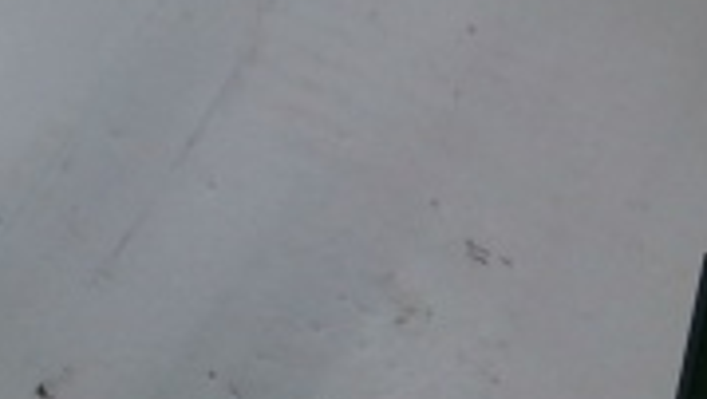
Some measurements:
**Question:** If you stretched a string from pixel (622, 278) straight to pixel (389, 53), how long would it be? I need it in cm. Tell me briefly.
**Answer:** Roughly 10.8 cm.

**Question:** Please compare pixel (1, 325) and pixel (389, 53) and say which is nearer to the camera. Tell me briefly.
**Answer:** The closer one is pixel (1, 325).

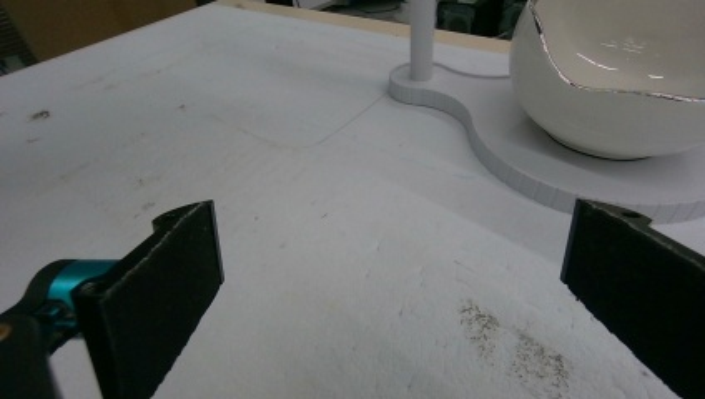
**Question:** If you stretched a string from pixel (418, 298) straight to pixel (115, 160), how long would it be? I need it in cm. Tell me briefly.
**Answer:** Roughly 27.0 cm.

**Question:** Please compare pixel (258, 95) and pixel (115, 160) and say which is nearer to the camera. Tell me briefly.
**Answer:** The closer one is pixel (115, 160).

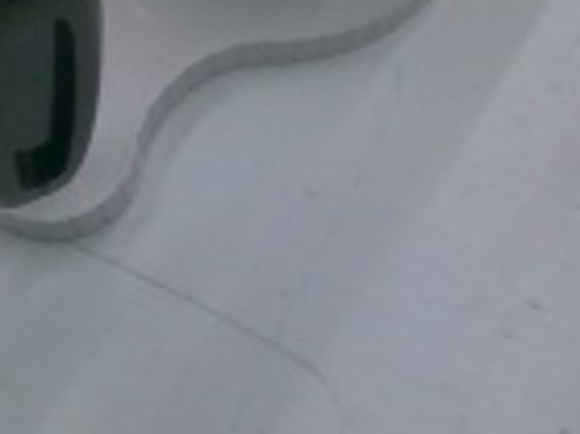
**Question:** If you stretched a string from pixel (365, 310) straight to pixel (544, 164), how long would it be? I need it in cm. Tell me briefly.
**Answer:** Roughly 8.8 cm.

